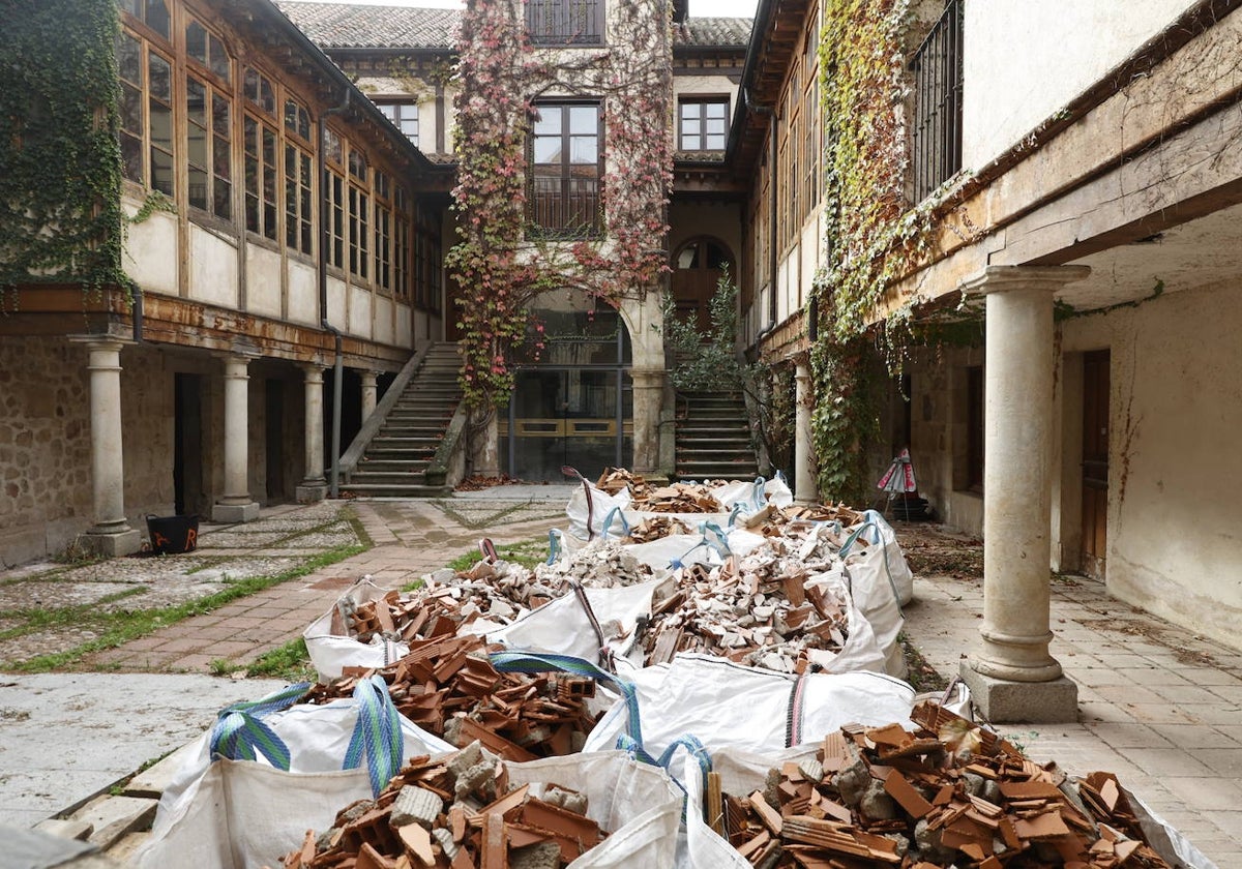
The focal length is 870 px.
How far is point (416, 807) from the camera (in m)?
1.878
